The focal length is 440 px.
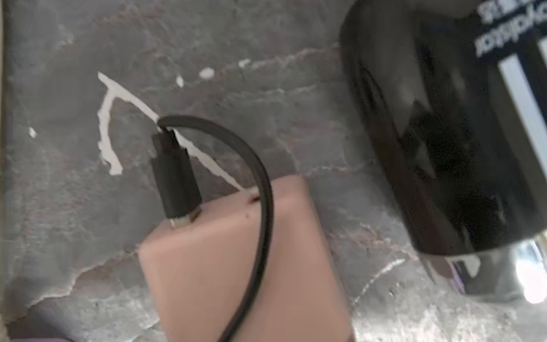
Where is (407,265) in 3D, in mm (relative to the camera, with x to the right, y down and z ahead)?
(34, 23, 116)

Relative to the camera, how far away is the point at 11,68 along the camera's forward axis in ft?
0.359

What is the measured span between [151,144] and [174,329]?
0.044 m

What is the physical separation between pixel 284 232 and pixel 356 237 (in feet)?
0.105

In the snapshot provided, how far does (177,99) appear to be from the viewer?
0.358 feet

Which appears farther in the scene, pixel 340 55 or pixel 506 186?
pixel 340 55

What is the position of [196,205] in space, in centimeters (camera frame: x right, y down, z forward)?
(-1.7, 0.7, 9.6)

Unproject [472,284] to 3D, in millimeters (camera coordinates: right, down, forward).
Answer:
(38, 21, 87)

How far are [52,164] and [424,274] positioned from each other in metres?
0.101

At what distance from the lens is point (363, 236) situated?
0.115m

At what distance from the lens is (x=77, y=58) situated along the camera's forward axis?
108mm

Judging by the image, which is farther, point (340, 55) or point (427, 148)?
point (340, 55)

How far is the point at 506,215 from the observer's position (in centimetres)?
8.0

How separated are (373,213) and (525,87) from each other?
0.158ft

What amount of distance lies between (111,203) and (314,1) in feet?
0.230

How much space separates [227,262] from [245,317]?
12mm

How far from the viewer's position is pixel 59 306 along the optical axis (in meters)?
0.121

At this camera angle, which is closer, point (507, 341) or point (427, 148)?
point (427, 148)

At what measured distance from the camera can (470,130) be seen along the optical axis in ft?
0.252

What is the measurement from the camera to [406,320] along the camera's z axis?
119 mm

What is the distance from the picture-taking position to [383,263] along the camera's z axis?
11.6cm
